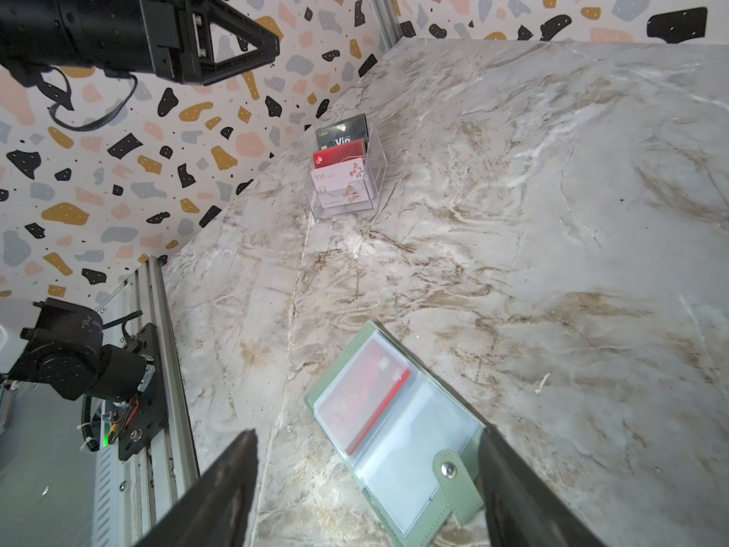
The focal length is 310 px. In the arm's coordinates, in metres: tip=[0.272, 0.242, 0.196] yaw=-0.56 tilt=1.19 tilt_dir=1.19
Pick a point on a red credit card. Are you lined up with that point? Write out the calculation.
Red credit card: at (348, 151)
Spot straight below the gripper: (462, 493)
Gap right in the image ~ -0.074 m
Gap up in the image ~ 0.375 m
Image right, in the arm's axes = (cos(yaw), sin(yaw)) = (cos(-0.56), sin(-0.56)) = (0.847, -0.531)
Image up, in the arm's axes = (-sin(yaw), cos(yaw)) = (0.531, 0.847)
Move = gap right * image right + gap up * image up = -0.074 * (0.847, -0.531) + 0.375 * (0.531, 0.847) = (0.136, 0.357) m
Goal = tip + move = (0.272, 0.242) + (0.136, 0.357) = (0.408, 0.599) m
Length of the move = sqrt(0.136**2 + 0.357**2) = 0.382 m
Lined up (within 0.02 m)? 0.382 >= 0.02, so no
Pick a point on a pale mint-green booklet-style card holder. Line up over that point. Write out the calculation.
Pale mint-green booklet-style card holder: at (403, 434)
Spot straight below the gripper: (462, 493)
Gap right in the image ~ -0.042 m
Gap up in the image ~ 0.041 m
Image right, in the arm's axes = (cos(yaw), sin(yaw)) = (cos(-0.56), sin(-0.56)) = (0.847, -0.531)
Image up, in the arm's axes = (-sin(yaw), cos(yaw)) = (0.531, 0.847)
Move = gap right * image right + gap up * image up = -0.042 * (0.847, -0.531) + 0.041 * (0.531, 0.847) = (-0.014, 0.057) m
Goal = tip + move = (0.272, 0.242) + (-0.014, 0.057) = (0.258, 0.299) m
Length of the move = sqrt((-0.014)**2 + 0.057**2) = 0.059 m
Lined up already (within 0.02 m)? 0.059 >= 0.02, so no
